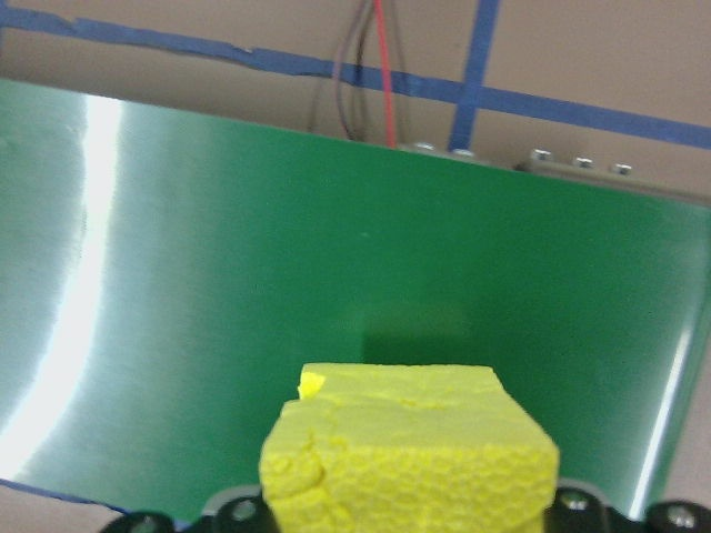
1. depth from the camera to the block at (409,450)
4.2 inches.
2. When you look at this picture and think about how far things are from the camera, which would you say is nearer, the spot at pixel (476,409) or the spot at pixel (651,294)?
The spot at pixel (476,409).
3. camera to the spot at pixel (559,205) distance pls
6.6 inches.
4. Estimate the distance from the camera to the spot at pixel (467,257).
6.8 inches.
